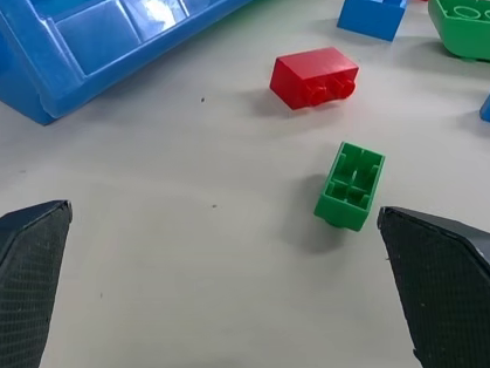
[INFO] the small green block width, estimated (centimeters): 1.7
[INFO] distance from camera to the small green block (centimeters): 15.8
